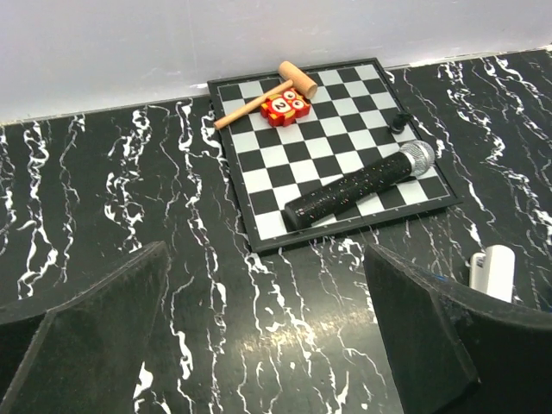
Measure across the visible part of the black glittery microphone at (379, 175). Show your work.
Real size ≈ 22.7 cm
Edge pixels: (287, 222), (432, 149)
Size in the image = sqrt((432 - 287)^2 + (222 - 149)^2) = 162 px
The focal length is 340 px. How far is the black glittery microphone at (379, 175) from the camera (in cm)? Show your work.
Depth = focal length * real size / size in the image = 340 * 22.7 / 162 = 47.6 cm
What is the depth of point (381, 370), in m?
0.396
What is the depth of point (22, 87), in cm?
50.2
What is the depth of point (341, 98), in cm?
56.8
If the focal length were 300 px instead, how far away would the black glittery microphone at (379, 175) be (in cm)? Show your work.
Depth = focal length * real size / size in the image = 300 * 22.7 / 162 = 42.0 cm
